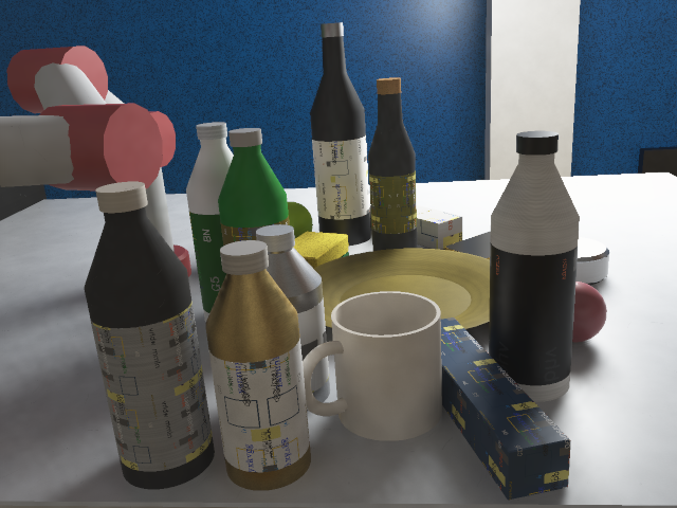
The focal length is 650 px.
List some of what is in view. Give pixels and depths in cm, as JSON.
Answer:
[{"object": "box", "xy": [500, 419], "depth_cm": 43.5}, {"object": "bottle", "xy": [391, 174], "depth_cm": 80.7}]

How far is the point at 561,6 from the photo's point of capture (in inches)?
84.03

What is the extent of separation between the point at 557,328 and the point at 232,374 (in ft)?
0.834

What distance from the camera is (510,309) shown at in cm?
50.2

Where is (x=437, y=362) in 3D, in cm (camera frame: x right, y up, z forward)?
(7.4, -8.1, 48.4)

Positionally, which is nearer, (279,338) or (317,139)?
(279,338)

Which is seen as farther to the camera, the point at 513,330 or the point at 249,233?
the point at 249,233

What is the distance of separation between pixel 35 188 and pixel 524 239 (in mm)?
1129

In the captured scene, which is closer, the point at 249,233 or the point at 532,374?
the point at 532,374

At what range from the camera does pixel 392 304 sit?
0.532 meters

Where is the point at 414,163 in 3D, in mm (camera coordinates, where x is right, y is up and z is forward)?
(96, 115, 820)

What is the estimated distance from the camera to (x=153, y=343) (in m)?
0.415

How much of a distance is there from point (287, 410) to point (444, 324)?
0.203 metres

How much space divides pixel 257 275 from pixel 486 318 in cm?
29.9

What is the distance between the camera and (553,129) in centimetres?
226.7

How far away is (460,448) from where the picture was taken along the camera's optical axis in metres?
0.469

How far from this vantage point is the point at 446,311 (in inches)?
26.88

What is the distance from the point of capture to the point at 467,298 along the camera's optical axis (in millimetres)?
711
